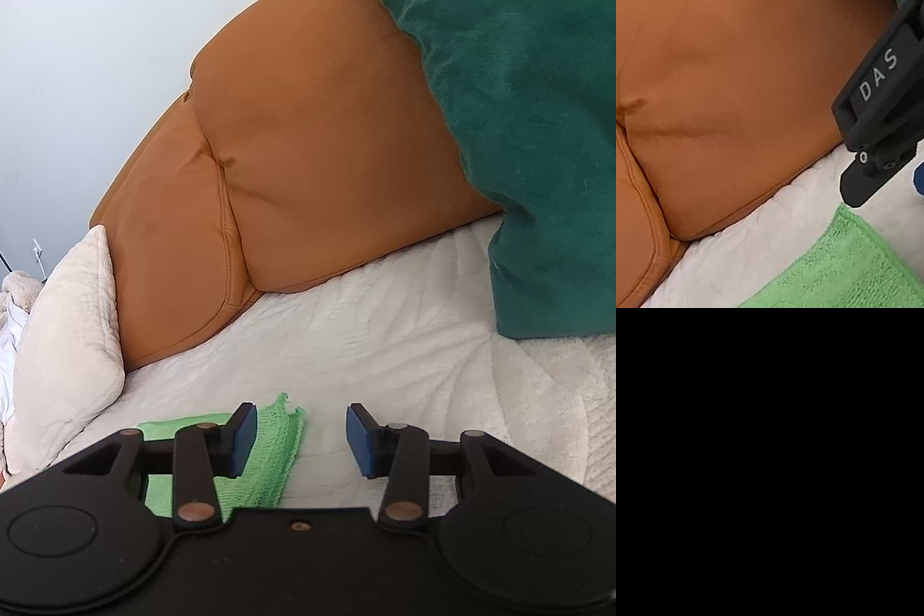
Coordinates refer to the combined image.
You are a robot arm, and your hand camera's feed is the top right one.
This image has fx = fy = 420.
Q: For this image, is the camera closer to pixel [907, 27] or not, when compared with pixel [756, 217]?
A: yes
Q: Which one is farther, camera-wise: pixel [616, 90] or pixel [771, 246]?
A: pixel [616, 90]
Q: Verify: pixel [754, 75] has smaller depth from the camera than pixel [619, 51].
A: yes
Q: If you stretched a string from pixel [619, 51] straight to pixel [907, 27], how long would it be? No need to be exact.
A: 486 mm
Q: distance from camera to pixel [862, 23]? No need to be exact.
A: 417 mm
Q: What's the straight distance from pixel [862, 23] over to pixel [754, 75]? No need to be exact.
A: 124 mm
